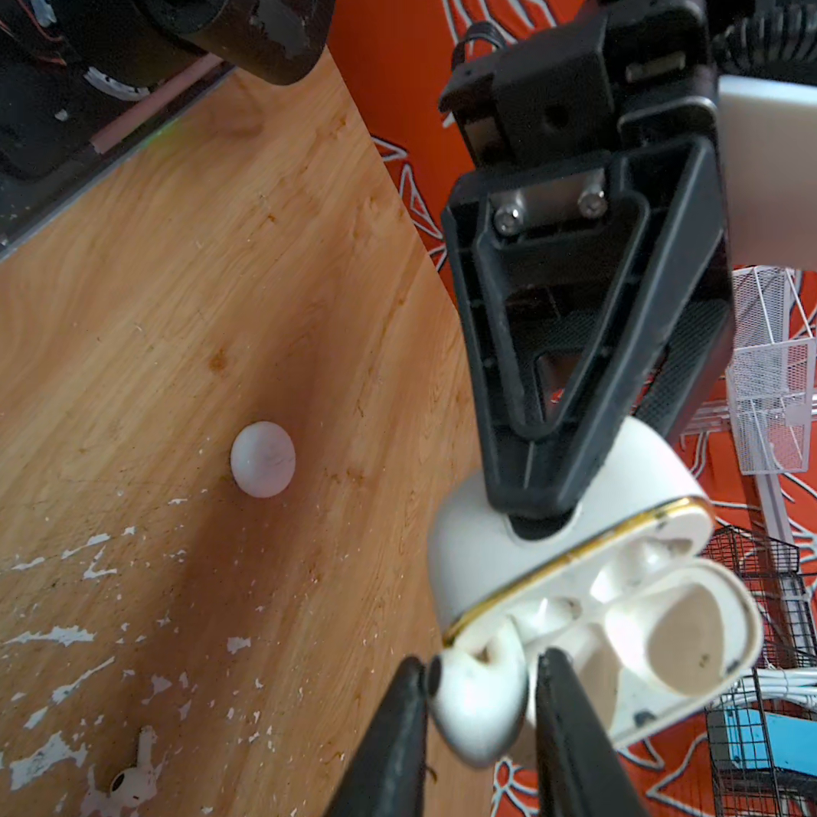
### If paint floods the photo upward from the bottom, does the white disc stay clear of it longer than the loose earbud @ (130, 785)?
yes

### Would pushing the loose earbud @ (130, 785) to the right, as seen from the camera, move it toward the white disc?
yes

### Is less or more of the white disc found on the photo's left half than on its right half?
more

